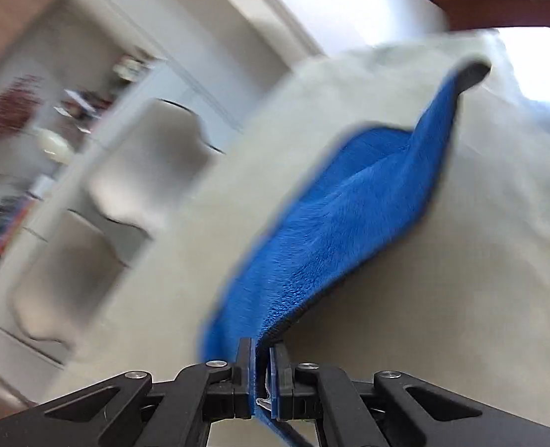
Report the depth value at point column 518, row 275. Reply in plain English. Answer: Seen from the camera, point column 518, row 275 lies at a depth of 21.7 cm.
how far away is point column 461, row 286 from point column 518, row 275
Reply in plain English. Answer: The vector from point column 518, row 275 to point column 461, row 286 has a length of 4.5 cm.
Depth estimate for point column 471, row 197, please. Reply in plain English. Answer: The estimated depth of point column 471, row 197 from the camera is 28.6 cm.
Which object lies further away from the lens, point column 409, row 248 or point column 177, row 290? Reply in plain English. Answer: Checking point column 409, row 248 against point column 177, row 290, the farther from the camera turns out to be point column 177, row 290.
